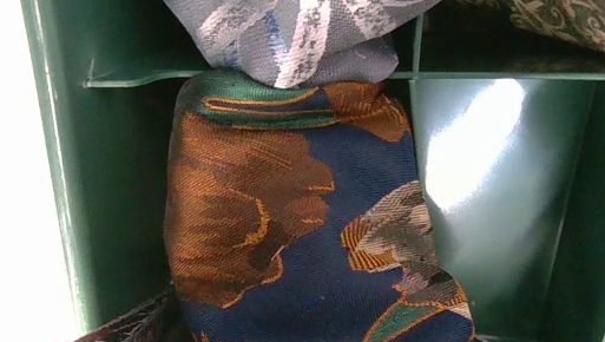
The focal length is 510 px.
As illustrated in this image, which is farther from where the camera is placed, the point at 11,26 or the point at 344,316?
the point at 11,26

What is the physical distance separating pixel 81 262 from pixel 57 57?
4.0cm

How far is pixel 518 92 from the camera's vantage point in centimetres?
16.1

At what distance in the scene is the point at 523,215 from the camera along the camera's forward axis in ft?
0.57

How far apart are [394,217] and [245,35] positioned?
0.04 metres

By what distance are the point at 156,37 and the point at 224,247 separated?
0.05m

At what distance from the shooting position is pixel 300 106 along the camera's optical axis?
8.9 cm

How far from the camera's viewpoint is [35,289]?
8.28 inches

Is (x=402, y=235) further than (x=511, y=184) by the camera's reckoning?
No

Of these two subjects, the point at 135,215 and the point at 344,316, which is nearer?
the point at 344,316

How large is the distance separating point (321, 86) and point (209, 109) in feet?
0.07

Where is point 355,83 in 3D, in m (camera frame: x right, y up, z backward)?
(0.009, 0.015, -0.091)

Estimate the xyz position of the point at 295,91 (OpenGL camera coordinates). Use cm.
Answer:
(-0.1, 1.3, -8.8)

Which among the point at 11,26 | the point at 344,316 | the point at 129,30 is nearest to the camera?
the point at 344,316

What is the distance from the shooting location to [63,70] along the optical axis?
91 mm

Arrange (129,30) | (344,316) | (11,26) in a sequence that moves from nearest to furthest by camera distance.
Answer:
(344,316)
(129,30)
(11,26)

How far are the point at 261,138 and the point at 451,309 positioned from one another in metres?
0.04

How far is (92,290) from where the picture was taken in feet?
0.34

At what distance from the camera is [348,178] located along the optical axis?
0.09 metres

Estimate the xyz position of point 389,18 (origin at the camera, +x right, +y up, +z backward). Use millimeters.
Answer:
(13, 23, -78)

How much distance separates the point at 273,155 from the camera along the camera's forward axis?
3.52 inches

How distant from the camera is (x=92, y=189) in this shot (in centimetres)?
10.2

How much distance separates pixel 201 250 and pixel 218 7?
4.1 centimetres
